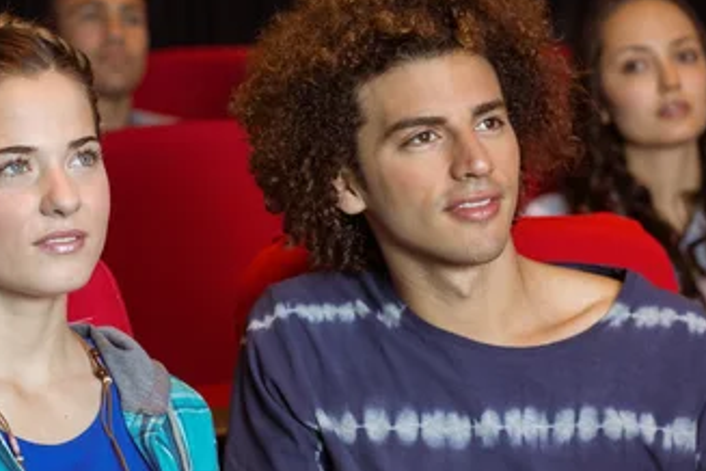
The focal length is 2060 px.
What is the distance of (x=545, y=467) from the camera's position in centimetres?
225

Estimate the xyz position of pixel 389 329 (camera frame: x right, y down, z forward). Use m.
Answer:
(0.04, 0.11, 2.33)

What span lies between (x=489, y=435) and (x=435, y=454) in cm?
6

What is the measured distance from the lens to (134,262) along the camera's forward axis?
350 centimetres

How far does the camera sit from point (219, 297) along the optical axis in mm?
3536

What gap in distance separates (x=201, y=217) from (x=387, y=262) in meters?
1.19

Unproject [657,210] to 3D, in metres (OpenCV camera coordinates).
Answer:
(0.56, -0.05, 3.81)

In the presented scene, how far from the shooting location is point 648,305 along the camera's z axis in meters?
2.32

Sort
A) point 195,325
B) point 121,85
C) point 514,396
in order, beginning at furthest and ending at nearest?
point 121,85
point 195,325
point 514,396

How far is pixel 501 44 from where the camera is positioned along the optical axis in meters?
2.44

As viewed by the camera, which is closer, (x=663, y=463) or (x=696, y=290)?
(x=663, y=463)

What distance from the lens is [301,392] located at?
89.0 inches

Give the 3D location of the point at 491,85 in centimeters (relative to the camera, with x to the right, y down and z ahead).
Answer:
(16, -17, 235)

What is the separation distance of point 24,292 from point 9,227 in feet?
0.23

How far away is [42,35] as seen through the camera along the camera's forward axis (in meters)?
2.09

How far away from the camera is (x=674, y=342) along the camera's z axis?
2.29m

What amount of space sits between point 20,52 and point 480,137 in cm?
55

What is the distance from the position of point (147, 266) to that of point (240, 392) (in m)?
1.23

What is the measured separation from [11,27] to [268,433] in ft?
1.72

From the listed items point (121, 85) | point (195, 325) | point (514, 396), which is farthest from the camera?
point (121, 85)

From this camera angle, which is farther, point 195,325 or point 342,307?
point 195,325

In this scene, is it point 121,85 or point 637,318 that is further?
point 121,85

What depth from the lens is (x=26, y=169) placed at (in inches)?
79.5
